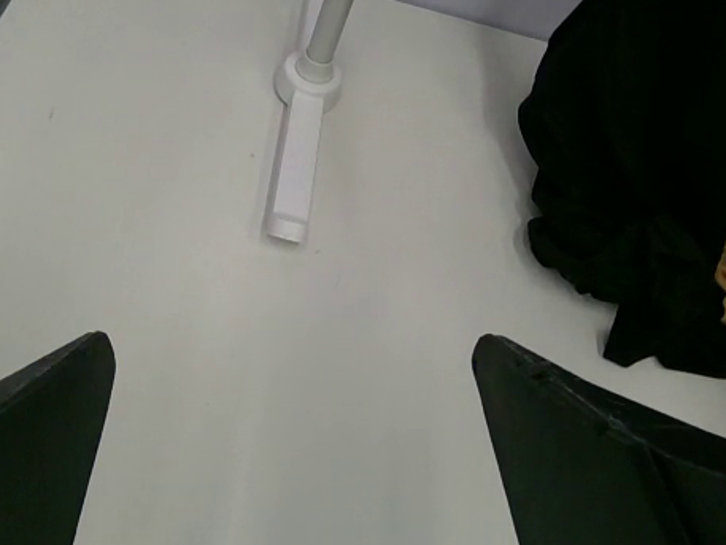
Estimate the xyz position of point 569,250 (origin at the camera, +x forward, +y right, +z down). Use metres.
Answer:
(0.533, 0.171, -0.019)

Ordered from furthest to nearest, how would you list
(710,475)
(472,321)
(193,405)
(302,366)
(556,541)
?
(472,321) > (302,366) > (193,405) > (556,541) > (710,475)

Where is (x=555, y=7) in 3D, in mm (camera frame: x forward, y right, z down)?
(713, 215, -298)

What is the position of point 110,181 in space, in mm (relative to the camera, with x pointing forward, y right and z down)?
(476, -201, -72)

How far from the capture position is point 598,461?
3.77 inches

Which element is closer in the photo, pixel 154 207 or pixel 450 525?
pixel 450 525

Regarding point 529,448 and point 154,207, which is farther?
point 154,207

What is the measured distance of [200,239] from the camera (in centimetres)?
47.4

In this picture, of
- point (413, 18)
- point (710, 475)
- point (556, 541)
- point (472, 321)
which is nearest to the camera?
point (710, 475)

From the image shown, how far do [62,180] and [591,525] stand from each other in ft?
1.537

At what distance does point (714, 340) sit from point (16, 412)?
569 mm

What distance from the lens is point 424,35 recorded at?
2.259 ft

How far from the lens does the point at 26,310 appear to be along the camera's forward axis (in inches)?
15.96

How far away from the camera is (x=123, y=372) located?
404mm

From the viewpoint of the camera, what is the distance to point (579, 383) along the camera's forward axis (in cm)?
11.6

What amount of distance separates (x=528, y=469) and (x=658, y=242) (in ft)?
1.426

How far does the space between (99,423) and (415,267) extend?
39.9 centimetres

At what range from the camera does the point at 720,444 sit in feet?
0.294

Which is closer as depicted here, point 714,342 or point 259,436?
point 259,436

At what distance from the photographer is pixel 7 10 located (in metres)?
0.535

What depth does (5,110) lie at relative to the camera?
481mm

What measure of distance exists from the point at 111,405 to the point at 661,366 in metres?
0.441

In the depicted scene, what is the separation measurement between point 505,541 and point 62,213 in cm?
39.5
